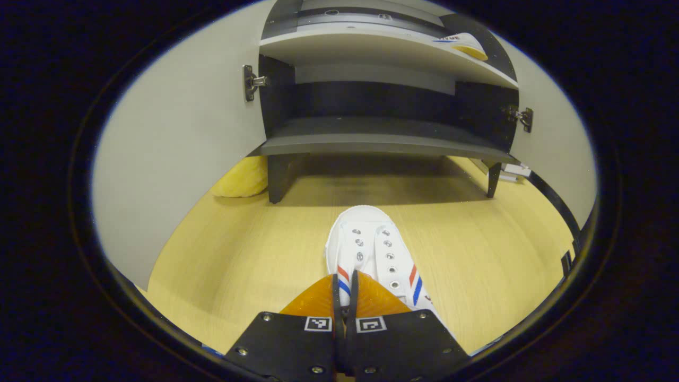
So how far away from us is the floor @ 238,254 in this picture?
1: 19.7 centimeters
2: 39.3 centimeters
1: 19.7 centimeters
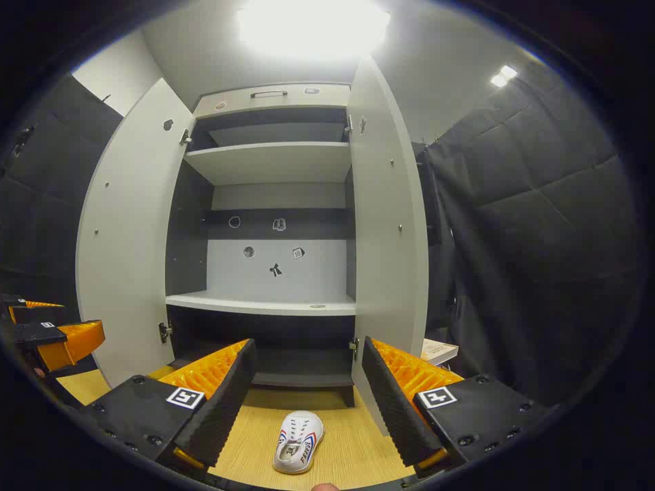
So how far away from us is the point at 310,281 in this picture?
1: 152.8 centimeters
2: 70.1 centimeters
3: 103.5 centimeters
2: 70.1 centimeters
